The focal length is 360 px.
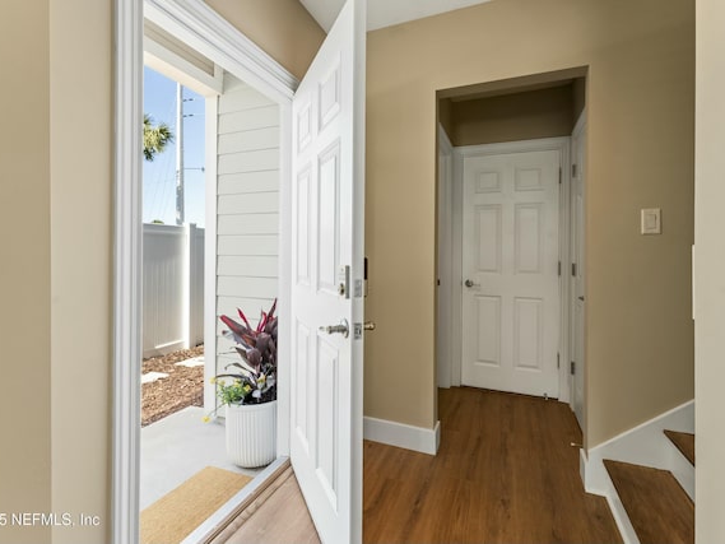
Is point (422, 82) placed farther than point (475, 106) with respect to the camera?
No

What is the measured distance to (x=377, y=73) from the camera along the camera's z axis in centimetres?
228

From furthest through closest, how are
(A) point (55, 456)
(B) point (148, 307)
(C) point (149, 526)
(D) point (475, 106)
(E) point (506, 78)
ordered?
(B) point (148, 307) > (D) point (475, 106) > (E) point (506, 78) > (C) point (149, 526) > (A) point (55, 456)

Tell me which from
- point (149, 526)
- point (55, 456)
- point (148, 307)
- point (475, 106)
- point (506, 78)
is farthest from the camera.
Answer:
point (148, 307)

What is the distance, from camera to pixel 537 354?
9.65 ft

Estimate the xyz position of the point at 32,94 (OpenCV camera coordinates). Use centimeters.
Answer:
(-78, -42, 88)

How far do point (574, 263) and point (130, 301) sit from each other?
2.75 meters

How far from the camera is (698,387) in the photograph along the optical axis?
79 centimetres

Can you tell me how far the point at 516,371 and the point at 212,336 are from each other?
241 cm

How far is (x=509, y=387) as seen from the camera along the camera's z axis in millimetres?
3031

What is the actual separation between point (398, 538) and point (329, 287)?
1057mm

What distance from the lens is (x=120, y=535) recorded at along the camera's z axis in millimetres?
1026

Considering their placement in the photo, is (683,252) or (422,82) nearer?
(683,252)

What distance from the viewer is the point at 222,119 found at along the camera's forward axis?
2.67 m

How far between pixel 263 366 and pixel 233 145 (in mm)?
1569

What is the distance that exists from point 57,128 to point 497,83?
1.96m

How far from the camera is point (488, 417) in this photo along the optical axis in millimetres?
2581

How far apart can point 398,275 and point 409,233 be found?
0.27m

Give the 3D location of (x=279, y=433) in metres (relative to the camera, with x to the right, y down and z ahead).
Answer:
(-0.45, 0.89, 2.00)

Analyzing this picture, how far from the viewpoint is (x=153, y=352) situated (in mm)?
3766

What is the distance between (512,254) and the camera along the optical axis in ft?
9.94

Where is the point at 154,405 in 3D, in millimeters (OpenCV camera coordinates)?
(-1575, 1016, 2798)
